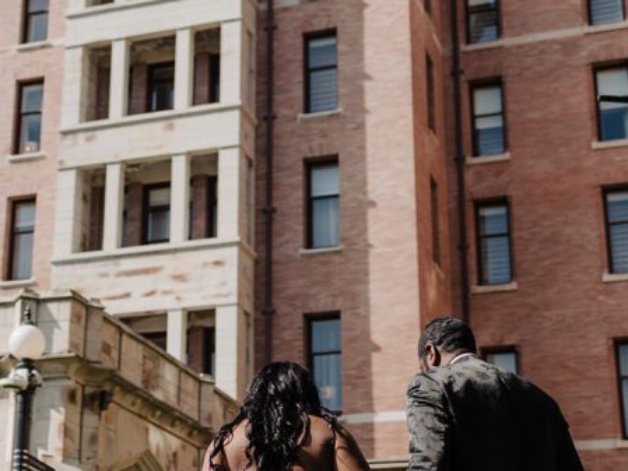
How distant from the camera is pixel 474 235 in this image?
30866mm

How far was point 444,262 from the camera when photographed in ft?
98.6

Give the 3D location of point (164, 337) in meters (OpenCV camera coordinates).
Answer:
(-3.20, 2.19, 27.38)

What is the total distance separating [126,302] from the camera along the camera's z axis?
27.4 meters

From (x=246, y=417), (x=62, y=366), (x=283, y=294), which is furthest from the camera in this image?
(x=283, y=294)

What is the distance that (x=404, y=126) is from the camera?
2857 cm

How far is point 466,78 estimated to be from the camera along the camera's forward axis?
32.1m

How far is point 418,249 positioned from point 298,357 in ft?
11.2

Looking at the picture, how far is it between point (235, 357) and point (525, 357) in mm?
6747

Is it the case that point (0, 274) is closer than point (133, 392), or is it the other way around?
point (133, 392)

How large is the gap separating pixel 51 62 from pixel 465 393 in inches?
1095

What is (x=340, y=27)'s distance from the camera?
3012cm

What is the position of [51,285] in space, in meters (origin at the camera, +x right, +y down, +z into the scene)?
(-5.97, 1.15, 28.81)

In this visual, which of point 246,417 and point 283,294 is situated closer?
point 246,417

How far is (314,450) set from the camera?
210 inches

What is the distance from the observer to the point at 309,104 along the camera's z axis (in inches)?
1180

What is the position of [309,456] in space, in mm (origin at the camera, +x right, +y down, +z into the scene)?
(-19, 908, 5315)

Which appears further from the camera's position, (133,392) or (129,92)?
(129,92)

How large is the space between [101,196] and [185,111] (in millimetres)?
3028

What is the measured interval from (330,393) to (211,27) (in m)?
8.74

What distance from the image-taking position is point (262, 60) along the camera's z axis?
3036 centimetres

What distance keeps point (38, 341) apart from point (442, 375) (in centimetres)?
1007

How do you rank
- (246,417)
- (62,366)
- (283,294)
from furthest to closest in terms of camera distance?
1. (283,294)
2. (62,366)
3. (246,417)
